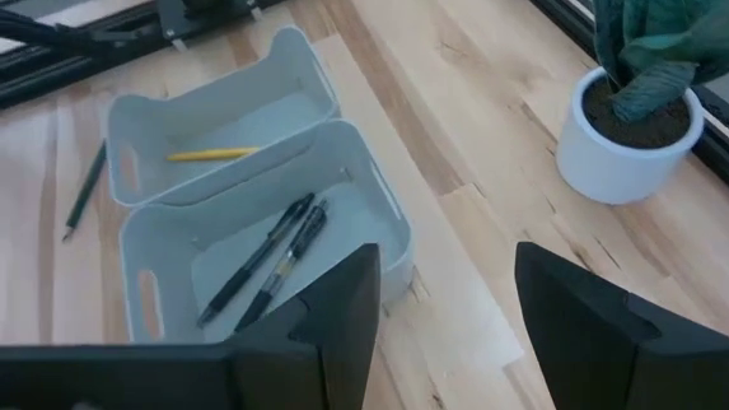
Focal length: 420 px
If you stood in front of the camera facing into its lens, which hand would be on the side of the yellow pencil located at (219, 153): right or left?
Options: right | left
right
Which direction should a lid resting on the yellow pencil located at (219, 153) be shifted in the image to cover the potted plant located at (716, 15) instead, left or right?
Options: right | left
right
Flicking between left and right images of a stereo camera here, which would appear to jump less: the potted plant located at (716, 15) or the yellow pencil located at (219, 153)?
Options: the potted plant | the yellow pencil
the yellow pencil
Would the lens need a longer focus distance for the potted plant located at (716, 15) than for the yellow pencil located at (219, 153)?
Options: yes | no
no
